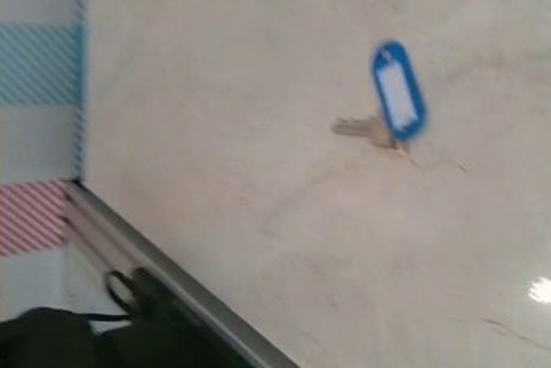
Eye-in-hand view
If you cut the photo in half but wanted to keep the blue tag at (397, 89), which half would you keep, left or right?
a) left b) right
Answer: b
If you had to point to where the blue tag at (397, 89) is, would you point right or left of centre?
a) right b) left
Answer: a
